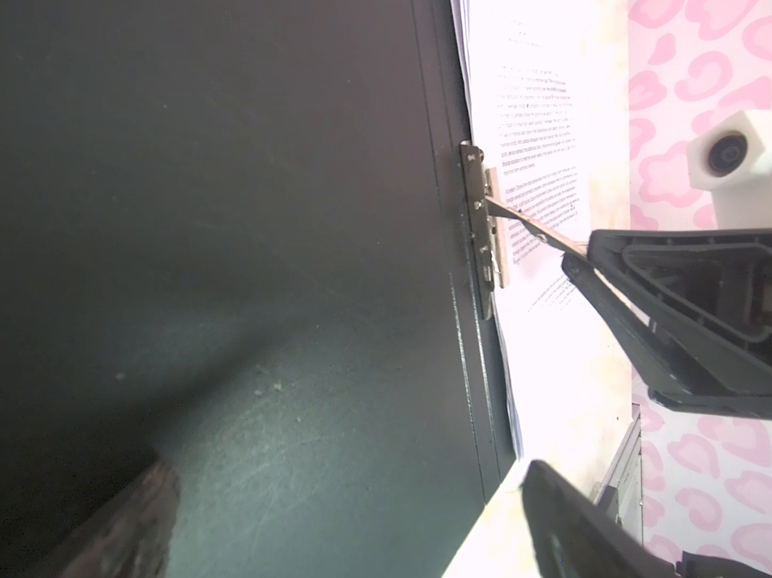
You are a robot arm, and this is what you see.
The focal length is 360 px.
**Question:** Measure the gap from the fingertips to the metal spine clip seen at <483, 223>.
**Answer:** 16.0 cm

